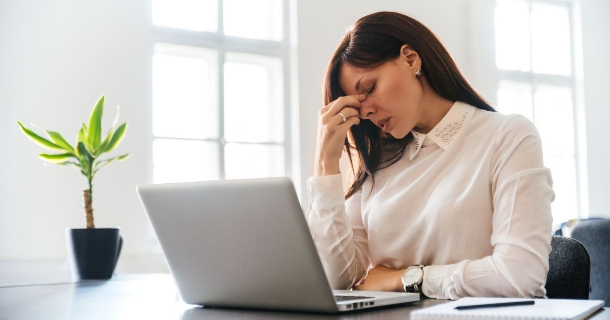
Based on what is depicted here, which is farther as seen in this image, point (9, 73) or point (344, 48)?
point (9, 73)

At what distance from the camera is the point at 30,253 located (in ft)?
11.3

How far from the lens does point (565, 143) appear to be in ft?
19.2

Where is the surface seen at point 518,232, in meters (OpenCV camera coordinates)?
(0.44, 0.15, 1.29)

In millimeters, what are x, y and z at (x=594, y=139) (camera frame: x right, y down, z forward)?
(2710, -188, 5812)

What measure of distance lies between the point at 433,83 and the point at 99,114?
1.26 meters

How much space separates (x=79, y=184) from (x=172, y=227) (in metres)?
2.73

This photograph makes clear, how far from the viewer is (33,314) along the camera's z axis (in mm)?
1054

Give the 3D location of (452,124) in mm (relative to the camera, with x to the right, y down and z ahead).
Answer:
(371, -90, 1559)

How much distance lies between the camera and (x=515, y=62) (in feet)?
18.4

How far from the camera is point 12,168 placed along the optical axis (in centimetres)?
342

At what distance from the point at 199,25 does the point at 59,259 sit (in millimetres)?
1783

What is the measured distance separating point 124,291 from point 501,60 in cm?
471

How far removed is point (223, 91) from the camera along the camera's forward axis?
4.26 meters

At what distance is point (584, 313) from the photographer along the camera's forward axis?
810mm

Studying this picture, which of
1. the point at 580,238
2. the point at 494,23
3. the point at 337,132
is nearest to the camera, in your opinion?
the point at 337,132

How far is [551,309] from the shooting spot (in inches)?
32.0

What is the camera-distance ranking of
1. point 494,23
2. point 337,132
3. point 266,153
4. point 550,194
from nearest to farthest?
point 550,194 < point 337,132 < point 266,153 < point 494,23

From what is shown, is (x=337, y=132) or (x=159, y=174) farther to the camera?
(x=159, y=174)

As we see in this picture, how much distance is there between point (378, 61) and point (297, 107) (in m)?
2.74

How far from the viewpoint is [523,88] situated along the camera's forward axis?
5.63 meters

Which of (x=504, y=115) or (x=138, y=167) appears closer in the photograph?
(x=504, y=115)

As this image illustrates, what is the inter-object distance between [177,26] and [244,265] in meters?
3.43
